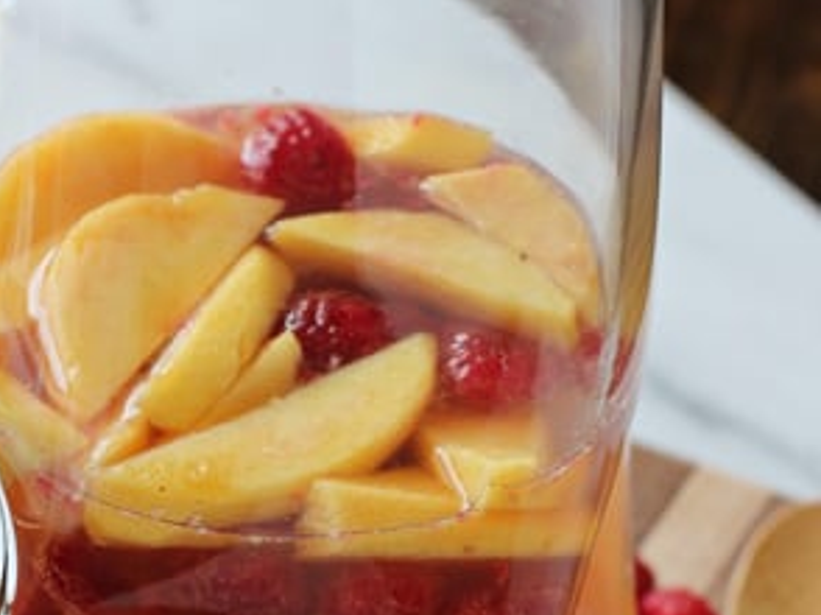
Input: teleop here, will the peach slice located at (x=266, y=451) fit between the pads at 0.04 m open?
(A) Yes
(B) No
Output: (A) Yes
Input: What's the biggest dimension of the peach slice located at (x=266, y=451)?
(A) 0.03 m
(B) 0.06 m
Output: (B) 0.06 m
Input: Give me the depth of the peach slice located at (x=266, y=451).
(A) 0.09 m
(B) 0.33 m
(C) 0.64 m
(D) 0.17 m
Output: (C) 0.64 m
